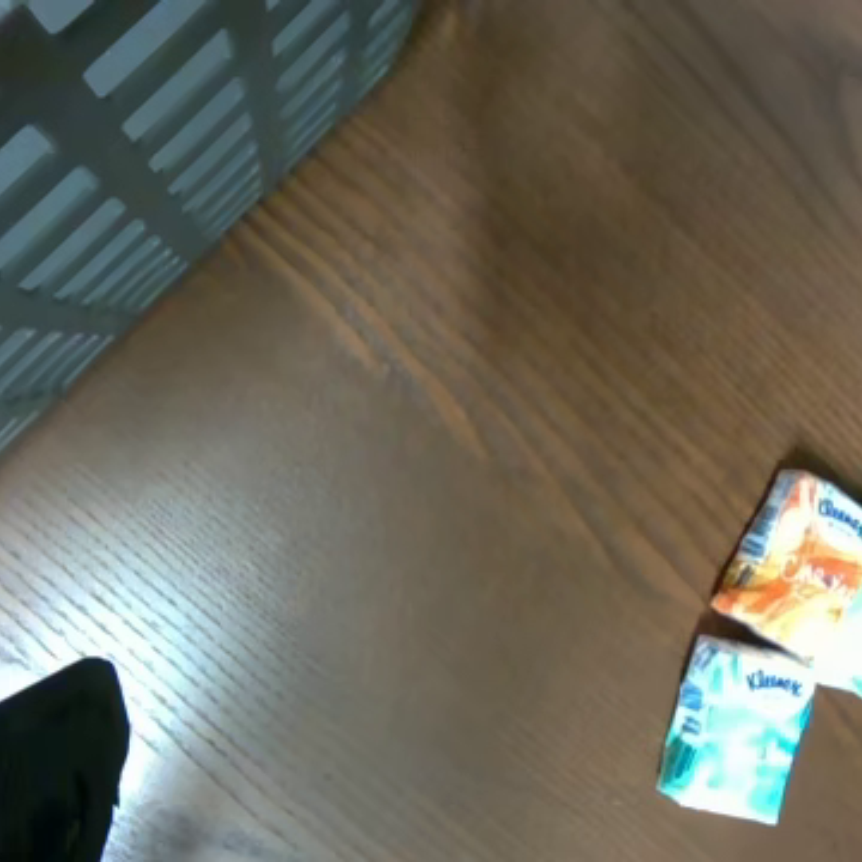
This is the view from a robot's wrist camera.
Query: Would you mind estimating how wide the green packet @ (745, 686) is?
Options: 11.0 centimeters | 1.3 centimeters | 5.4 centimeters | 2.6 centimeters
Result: 5.4 centimeters
